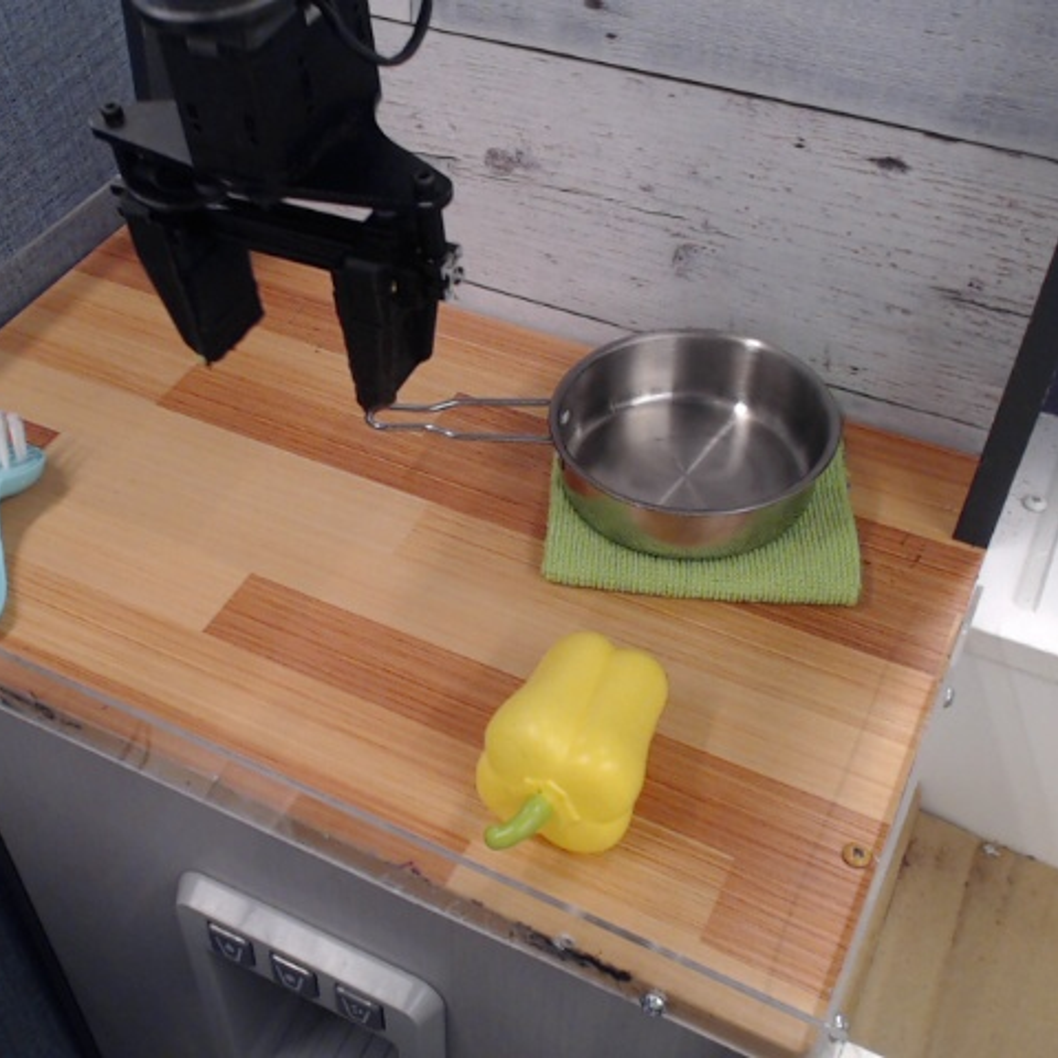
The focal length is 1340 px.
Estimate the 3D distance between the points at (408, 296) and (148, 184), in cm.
7.6
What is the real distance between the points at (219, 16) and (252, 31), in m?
0.009
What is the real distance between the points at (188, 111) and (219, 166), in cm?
1.5
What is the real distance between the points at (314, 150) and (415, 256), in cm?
3.5
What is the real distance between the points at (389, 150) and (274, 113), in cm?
3.1
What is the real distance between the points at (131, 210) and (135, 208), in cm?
0.1
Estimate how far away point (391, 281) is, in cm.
31.7
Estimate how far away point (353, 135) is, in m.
0.324
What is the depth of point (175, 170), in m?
0.345
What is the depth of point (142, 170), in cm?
34.4
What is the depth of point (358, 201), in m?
0.308
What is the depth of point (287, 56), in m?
0.298
